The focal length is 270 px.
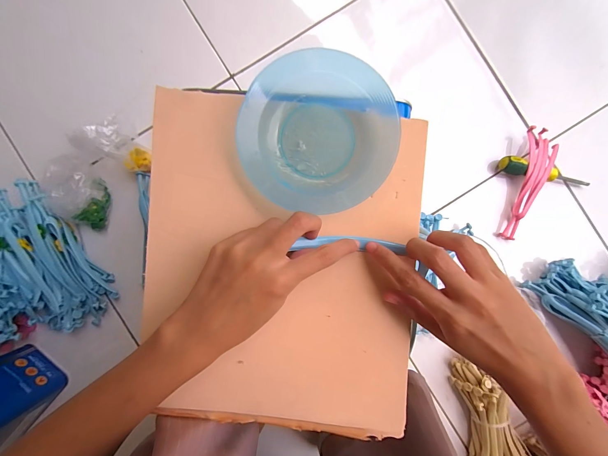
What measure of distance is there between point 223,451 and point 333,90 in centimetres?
31.7

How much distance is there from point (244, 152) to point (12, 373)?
533 millimetres

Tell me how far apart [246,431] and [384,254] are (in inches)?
8.83

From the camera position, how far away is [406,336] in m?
0.243

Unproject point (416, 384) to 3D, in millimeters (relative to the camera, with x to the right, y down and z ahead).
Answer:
(127, 176, 309)

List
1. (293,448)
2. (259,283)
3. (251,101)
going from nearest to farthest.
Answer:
1. (259,283)
2. (251,101)
3. (293,448)

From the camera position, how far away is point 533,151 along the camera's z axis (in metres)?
0.455

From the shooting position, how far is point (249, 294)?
0.642 ft

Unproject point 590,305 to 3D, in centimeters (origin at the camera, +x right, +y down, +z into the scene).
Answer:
(43.5, 11.9, 41.7)

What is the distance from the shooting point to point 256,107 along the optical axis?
8.97 inches

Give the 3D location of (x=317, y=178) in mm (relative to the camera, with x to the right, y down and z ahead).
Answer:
(12, -44, 242)

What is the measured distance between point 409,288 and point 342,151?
128 millimetres

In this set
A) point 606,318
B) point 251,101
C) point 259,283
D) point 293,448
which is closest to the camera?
point 259,283

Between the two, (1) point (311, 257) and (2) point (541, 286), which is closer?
(1) point (311, 257)

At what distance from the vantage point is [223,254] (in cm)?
20.7

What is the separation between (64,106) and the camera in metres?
0.619

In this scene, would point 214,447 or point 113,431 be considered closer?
point 113,431

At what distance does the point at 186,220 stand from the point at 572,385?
0.315m

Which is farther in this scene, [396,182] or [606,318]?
[606,318]

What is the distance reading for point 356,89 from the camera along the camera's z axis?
0.230 metres

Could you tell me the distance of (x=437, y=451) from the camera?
243 mm

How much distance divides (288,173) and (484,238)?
42.2 centimetres

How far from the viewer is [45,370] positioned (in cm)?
45.9
